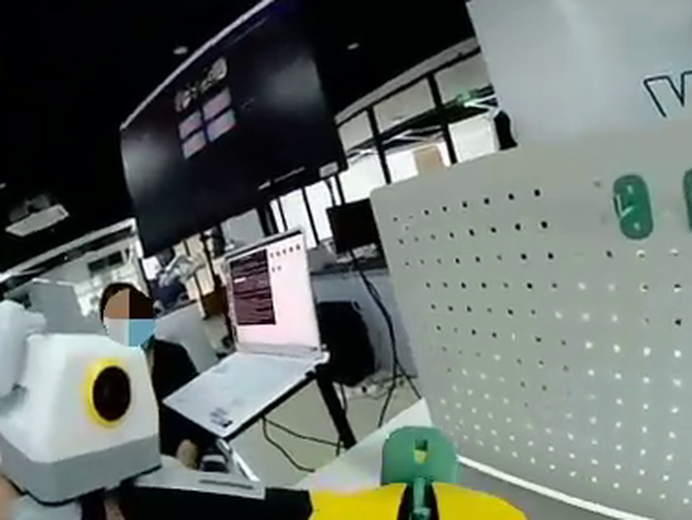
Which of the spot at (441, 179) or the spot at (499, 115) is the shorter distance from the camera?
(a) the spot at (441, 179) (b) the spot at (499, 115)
(a)
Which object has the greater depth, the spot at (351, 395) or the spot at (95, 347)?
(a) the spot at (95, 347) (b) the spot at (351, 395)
(b)
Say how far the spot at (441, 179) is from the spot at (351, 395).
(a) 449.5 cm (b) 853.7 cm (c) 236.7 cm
(c)
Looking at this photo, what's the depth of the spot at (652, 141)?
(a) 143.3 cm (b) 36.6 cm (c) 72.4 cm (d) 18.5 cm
(d)
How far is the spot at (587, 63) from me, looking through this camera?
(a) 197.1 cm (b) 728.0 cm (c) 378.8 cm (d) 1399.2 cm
(a)
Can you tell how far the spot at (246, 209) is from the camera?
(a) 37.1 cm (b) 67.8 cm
(b)
